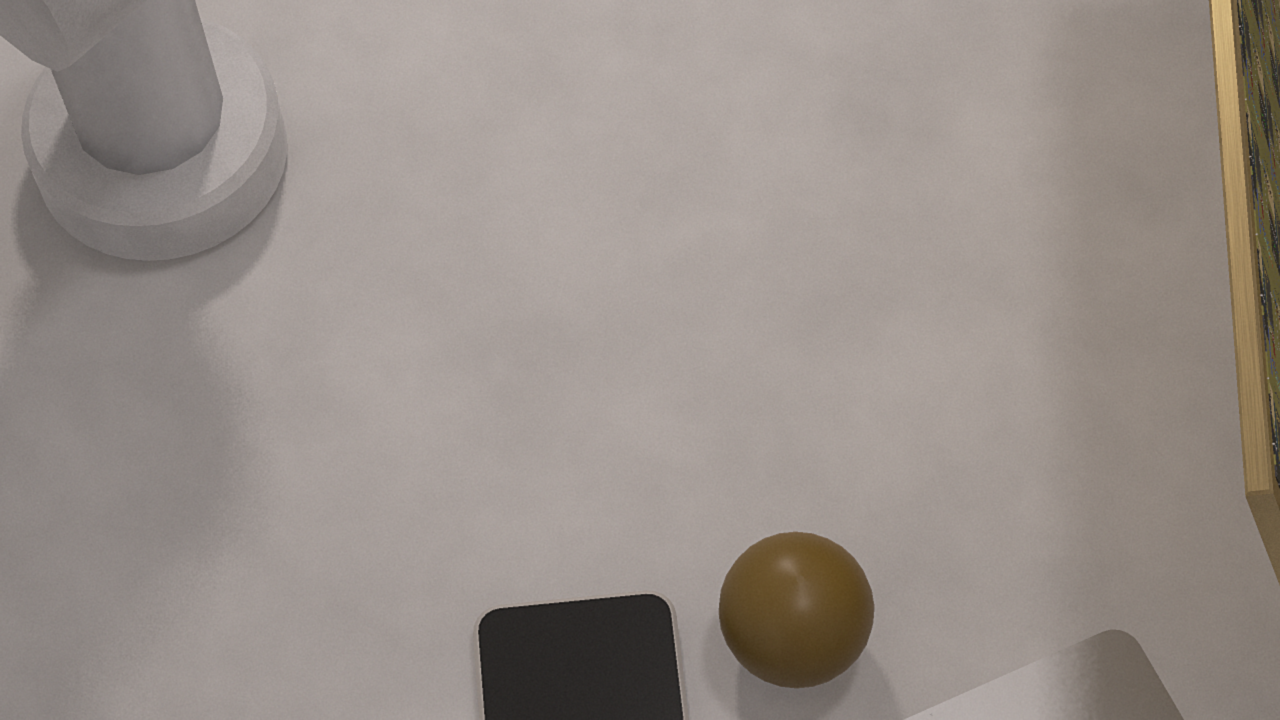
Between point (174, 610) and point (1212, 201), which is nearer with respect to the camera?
point (174, 610)

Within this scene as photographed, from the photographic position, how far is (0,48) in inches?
39.75

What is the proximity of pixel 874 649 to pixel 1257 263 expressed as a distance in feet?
0.763

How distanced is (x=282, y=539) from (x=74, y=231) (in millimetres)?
162

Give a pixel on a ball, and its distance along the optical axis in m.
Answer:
(796, 609), 0.826 m

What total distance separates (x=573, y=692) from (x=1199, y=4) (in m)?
0.415

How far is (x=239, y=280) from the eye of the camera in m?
0.954

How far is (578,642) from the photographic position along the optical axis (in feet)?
2.855

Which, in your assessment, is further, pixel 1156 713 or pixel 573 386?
pixel 573 386

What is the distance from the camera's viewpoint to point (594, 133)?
3.238 ft

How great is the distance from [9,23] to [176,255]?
14.2cm

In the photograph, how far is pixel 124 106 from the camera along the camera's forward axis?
0.896 m

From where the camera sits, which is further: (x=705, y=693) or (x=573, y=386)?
(x=573, y=386)

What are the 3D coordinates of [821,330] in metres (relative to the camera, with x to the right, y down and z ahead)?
(0.073, -0.012, 0.942)

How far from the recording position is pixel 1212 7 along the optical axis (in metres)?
0.761

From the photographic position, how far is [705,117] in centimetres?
99.0

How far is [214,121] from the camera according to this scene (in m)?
0.942

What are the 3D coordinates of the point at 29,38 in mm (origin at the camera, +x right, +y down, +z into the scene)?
(-218, -115, 838)
